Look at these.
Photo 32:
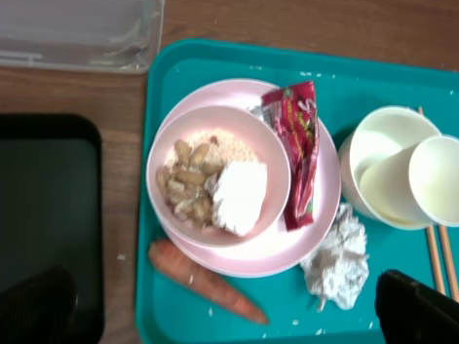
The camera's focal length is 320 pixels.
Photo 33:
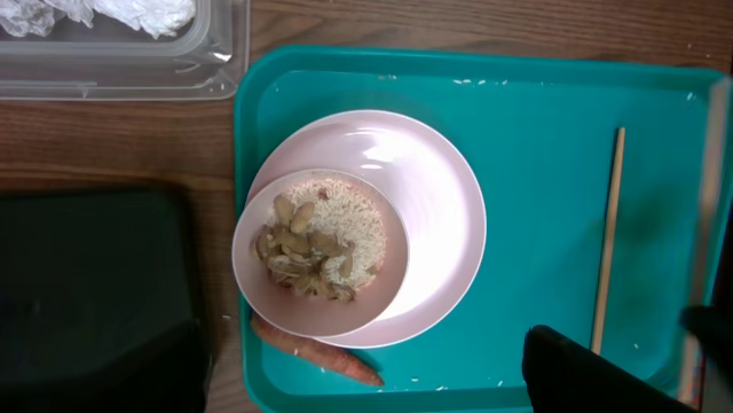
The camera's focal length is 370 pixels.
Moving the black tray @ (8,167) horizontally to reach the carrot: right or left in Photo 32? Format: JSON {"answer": "right"}
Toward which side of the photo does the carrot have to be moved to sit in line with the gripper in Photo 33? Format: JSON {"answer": "right"}
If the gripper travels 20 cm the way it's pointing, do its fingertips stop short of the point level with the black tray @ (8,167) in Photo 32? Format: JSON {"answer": false}
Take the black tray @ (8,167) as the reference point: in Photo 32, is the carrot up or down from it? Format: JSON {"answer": "down"}
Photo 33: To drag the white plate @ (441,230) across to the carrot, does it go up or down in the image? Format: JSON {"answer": "down"}
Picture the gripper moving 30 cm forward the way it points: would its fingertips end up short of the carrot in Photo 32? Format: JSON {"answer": false}
